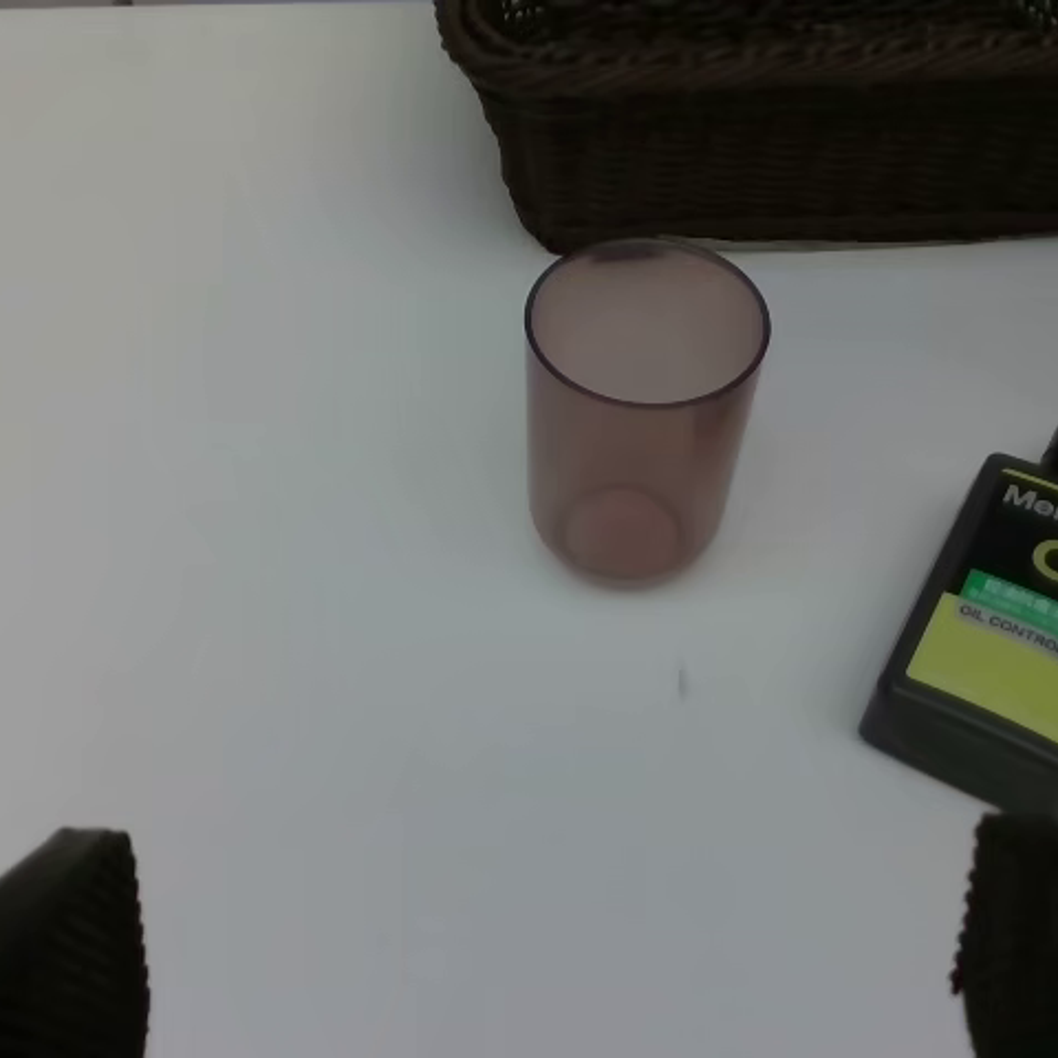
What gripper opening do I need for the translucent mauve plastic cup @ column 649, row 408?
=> Roughly 65 millimetres
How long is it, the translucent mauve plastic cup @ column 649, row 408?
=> Roughly 113 millimetres
